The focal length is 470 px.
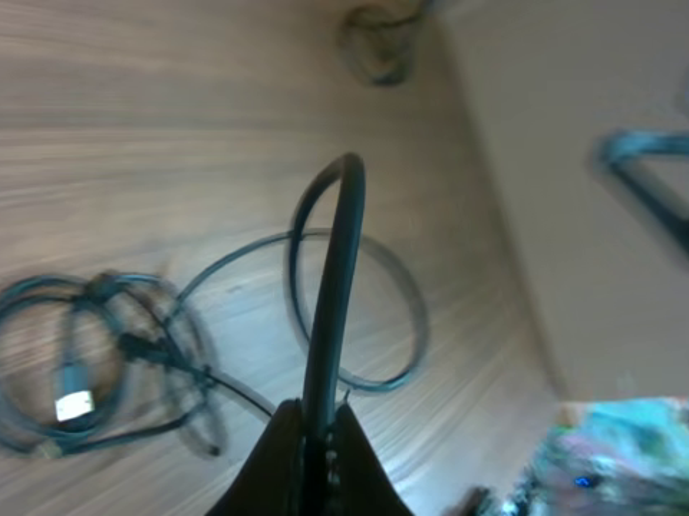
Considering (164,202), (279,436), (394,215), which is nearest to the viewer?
(279,436)

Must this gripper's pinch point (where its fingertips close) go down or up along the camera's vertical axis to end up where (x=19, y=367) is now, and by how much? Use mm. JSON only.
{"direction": "down", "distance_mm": 32}

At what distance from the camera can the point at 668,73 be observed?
72.1 cm

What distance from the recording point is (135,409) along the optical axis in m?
0.312

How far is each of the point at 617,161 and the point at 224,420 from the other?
0.315 m

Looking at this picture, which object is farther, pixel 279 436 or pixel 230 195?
pixel 230 195

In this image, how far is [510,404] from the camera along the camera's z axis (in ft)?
2.409

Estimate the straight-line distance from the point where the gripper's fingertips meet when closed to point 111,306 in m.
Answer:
0.270

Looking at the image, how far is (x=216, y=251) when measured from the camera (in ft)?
1.282

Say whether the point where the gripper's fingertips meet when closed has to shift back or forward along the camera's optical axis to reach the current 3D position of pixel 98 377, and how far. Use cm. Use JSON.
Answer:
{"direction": "forward", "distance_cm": 20.4}

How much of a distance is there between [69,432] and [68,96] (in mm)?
232

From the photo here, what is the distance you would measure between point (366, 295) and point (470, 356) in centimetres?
23.1

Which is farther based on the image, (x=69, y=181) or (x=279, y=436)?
(x=69, y=181)

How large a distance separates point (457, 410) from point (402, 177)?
320 mm

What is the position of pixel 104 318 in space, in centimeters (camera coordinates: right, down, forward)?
(-16.5, 4.2, 31.0)

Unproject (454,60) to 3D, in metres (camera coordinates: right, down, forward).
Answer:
(0.203, -0.367, 0.877)

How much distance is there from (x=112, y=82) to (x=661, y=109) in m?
0.774

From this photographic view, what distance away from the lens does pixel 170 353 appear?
1.115ft

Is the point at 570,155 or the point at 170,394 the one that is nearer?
the point at 170,394

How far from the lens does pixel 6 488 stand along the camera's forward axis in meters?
0.250

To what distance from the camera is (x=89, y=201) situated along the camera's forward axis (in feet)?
1.049

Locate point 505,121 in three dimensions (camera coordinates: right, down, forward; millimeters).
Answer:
(296, -252, 871)

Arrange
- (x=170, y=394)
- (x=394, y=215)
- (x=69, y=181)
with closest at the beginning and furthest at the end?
(x=69, y=181)
(x=170, y=394)
(x=394, y=215)

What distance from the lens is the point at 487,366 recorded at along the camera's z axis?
70.7cm

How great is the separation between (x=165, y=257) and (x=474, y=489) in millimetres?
498

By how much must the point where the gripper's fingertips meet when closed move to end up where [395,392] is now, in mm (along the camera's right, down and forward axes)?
(63, 118, 435)

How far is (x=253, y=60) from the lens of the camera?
47.6 cm
